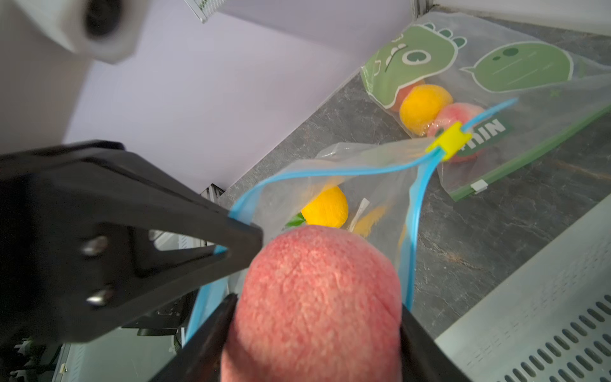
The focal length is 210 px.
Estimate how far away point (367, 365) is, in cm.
6.2
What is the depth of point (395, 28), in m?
0.553
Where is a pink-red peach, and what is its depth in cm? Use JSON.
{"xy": [318, 291], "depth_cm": 7.0}
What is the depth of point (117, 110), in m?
0.441
